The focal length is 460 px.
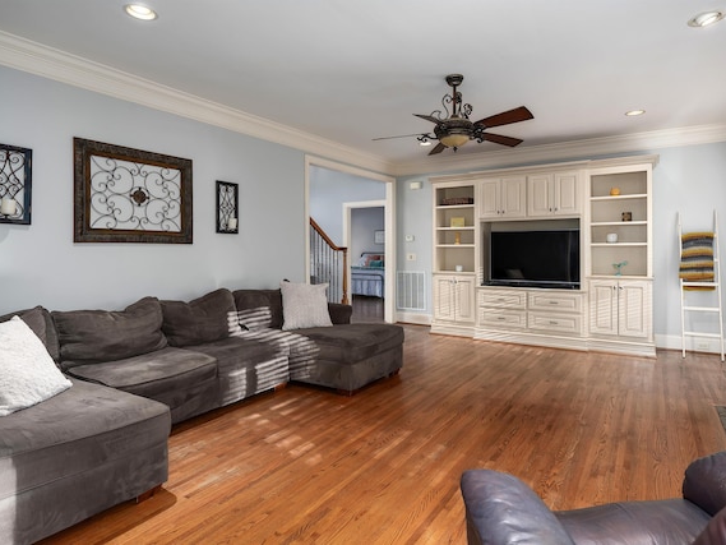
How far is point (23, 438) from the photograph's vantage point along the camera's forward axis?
6.50 feet

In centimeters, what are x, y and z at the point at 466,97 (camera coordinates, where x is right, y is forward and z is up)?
(96, 419, 161)

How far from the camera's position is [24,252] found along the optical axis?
3.29 meters

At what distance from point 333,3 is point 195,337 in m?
2.71

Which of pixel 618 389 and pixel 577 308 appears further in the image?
pixel 577 308

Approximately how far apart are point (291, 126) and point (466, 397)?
138 inches

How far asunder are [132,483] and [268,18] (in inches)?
107

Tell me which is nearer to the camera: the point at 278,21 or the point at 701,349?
the point at 278,21

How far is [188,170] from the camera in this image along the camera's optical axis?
14.2 feet

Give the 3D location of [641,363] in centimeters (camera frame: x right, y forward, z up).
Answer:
(308, 494, -100)

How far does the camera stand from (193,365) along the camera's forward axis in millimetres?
3280

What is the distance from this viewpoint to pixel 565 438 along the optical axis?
3005 millimetres

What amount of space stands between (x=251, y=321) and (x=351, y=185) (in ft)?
19.2

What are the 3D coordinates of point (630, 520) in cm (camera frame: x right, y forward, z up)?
(82, 137, -76)

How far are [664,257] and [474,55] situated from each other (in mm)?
3826

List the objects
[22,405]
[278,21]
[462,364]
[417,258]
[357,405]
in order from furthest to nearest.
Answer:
[417,258] → [462,364] → [357,405] → [278,21] → [22,405]

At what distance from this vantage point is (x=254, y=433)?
3.18m

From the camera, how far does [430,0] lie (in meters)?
2.62

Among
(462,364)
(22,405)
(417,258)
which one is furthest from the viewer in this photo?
(417,258)

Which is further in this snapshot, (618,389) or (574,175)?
(574,175)

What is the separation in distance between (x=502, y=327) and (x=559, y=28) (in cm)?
409

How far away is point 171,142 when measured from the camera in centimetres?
421

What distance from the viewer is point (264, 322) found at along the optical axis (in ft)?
14.9
